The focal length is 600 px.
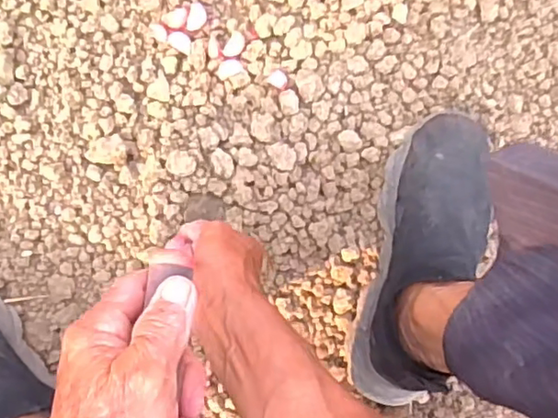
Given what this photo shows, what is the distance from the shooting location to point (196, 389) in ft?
0.995

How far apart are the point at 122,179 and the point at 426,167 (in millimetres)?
294

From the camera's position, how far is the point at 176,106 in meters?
0.602

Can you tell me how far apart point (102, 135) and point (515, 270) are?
0.383 m

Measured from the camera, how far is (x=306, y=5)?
24.50 inches

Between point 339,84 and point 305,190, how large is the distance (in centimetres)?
11.5

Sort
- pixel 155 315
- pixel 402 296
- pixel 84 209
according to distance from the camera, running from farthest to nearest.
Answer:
pixel 84 209 → pixel 402 296 → pixel 155 315

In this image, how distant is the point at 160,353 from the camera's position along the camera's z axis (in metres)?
0.271

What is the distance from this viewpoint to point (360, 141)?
24.56 inches

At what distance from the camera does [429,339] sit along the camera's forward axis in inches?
19.50

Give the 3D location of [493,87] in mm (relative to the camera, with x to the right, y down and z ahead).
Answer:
(226, -129, 648)

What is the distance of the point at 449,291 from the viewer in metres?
0.486

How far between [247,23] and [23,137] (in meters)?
0.253

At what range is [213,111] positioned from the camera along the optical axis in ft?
1.987

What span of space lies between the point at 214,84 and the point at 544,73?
35.6 centimetres

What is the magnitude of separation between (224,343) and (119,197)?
24.1 centimetres

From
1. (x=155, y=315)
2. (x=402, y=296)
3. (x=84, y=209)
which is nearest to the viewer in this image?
(x=155, y=315)

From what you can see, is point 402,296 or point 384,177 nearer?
point 402,296

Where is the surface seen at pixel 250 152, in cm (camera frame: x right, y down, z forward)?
(-2.9, -5.6, 60.3)

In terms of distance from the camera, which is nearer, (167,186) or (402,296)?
(402,296)

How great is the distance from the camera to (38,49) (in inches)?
22.96

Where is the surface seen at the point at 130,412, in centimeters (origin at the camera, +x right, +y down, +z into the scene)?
(-6.2, 8.6, 25.4)

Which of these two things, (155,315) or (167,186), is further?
(167,186)
